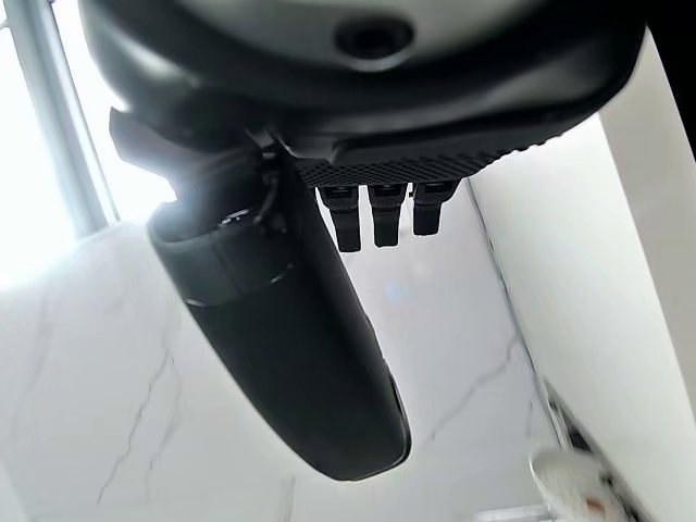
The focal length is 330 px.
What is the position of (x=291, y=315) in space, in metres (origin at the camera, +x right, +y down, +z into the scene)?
(-0.010, 0.008, 0.063)

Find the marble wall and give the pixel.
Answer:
[185, 375]

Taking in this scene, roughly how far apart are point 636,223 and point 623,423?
0.915ft

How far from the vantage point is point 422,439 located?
757 mm

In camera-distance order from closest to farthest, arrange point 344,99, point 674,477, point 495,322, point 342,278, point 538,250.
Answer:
point 344,99
point 342,278
point 674,477
point 538,250
point 495,322

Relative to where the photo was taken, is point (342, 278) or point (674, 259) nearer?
point (342, 278)

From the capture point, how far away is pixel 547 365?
1.889ft

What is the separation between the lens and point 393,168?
0.257 feet

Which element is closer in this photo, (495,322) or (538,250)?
(538,250)

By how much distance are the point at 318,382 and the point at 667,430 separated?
0.349m

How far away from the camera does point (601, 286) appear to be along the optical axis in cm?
28.9

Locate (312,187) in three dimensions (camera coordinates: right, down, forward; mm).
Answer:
(-10, -25, 95)

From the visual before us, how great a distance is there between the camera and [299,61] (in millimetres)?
42

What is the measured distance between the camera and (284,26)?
0.039 meters

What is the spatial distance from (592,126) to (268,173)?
0.245 m

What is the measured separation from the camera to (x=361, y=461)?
0.080m

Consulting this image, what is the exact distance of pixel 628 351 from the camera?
0.287 metres
